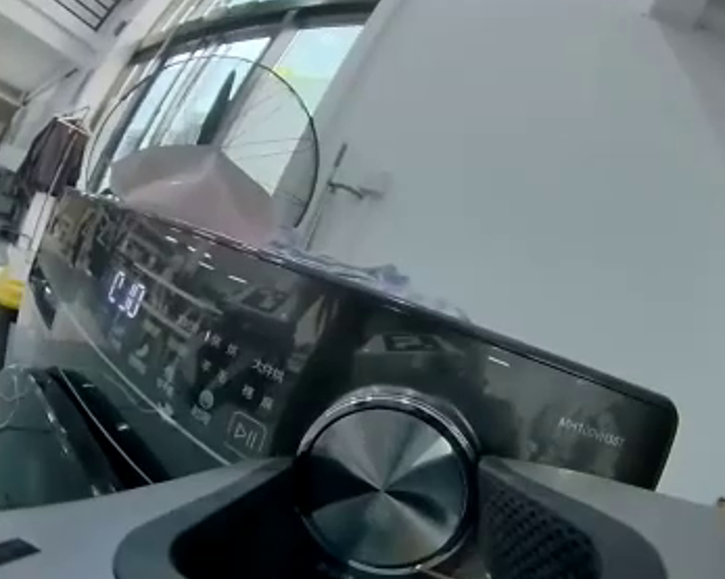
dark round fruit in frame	Nope
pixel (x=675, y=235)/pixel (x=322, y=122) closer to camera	Pixel (x=675, y=235)
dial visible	Yep
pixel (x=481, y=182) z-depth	0.862 metres
